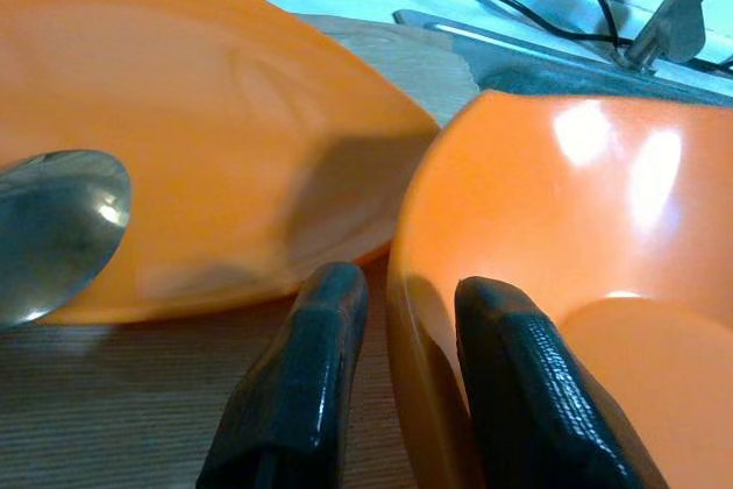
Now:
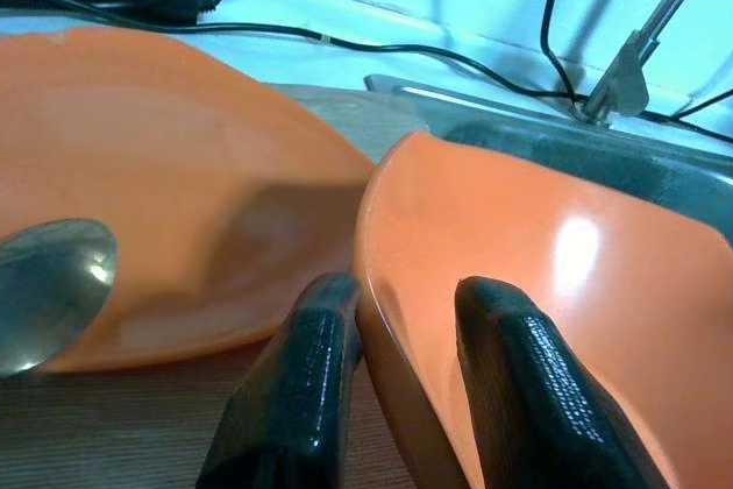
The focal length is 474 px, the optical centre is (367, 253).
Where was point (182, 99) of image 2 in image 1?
[197, 26]
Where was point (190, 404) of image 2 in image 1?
[219, 364]
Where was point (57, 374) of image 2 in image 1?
[69, 326]
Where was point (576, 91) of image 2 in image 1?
[620, 34]
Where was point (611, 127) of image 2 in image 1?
[656, 74]
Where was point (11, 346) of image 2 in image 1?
[11, 293]
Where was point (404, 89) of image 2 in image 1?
[437, 26]
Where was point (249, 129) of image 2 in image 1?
[272, 62]
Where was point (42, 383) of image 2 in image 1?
[52, 337]
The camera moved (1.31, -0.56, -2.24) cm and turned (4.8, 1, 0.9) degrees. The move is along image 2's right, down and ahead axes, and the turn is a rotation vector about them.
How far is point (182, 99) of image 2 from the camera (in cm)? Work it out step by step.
Same point in image 1: (197, 26)
Lens distortion: small
With the camera's turn undone = (197, 26) rotated by (-4.8, -1, -0.9) degrees = (191, 74)
Shift in y = 74 − 99 = -25 px
Pixels from centre = 74 − 253 = -179 px
Depth = (focal length × move down − pixels from centre × move ahead) ÷ shift = (474 × (-0.56) − (-179) × (-2.24)) ÷ (-25) = (-265.44 − 400.96) ÷ (-25) = -666.4 ÷ (-25) = 26.7 cm
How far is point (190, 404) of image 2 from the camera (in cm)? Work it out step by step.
Same point in image 1: (219, 364)
Lens distortion: small
With the camera's turn undone = (219, 364) rotated by (-4.8, -1, -0.9) degrees = (208, 410)
Shift in x = 208 − 190 = 18 px
Pixels from centre = 208 − 367 = -159 px
Depth = (focal length × move right − pixels from centre × move ahead) ÷ shift = (474 × 1.31 − (-159) × (-2.24)) ÷ 18 = (620.94 − 356.16) ÷ 18 = 264.78 ÷ 18 = 14.7 cm
